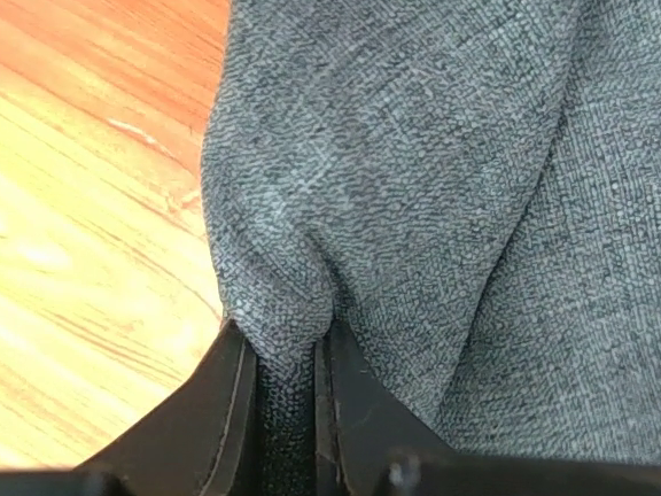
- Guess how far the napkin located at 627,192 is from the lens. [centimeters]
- It's 14.1 cm away.
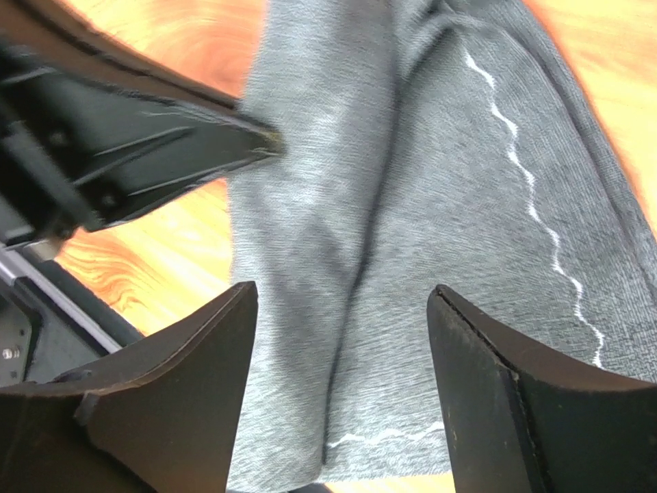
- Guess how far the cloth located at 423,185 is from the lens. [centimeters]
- It's 18.9 cm away.
